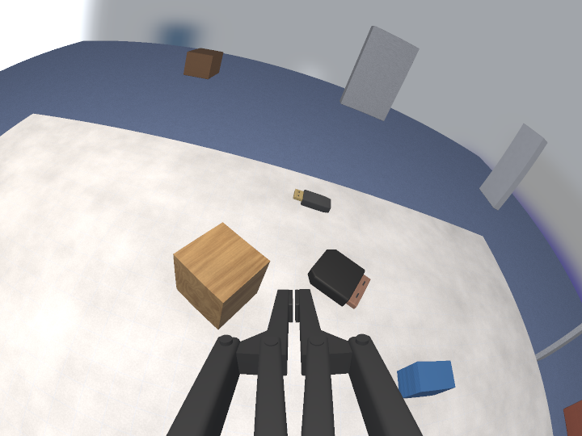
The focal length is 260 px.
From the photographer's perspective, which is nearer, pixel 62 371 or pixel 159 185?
pixel 62 371

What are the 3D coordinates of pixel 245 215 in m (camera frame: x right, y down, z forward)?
(-0.039, -0.002, 0.219)

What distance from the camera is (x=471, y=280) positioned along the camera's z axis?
25.3 centimetres

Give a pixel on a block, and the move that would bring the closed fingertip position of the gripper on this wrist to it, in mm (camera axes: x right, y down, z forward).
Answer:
(425, 379), offset (86, 65, 6)

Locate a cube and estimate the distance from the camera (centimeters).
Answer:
(219, 273), 12.7 centimeters

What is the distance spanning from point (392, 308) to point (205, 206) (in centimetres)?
18.0

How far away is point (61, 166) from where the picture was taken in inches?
7.21

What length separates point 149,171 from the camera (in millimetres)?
220

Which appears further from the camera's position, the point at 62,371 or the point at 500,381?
the point at 500,381

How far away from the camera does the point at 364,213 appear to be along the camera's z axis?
10.93 inches

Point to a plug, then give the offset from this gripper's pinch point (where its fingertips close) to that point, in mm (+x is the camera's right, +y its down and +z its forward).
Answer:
[339, 278], offset (34, 6, 64)

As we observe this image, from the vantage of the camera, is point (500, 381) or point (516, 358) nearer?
point (500, 381)

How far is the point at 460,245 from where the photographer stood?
0.301 m

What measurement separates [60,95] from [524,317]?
157.59 inches

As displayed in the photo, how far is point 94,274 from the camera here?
0.134 m

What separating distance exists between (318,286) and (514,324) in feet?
0.920

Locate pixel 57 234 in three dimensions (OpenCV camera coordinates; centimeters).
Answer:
(-17.8, 1.3, 13.9)

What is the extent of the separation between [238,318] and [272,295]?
30mm

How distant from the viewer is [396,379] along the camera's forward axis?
0.146m

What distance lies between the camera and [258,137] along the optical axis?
163.6 cm
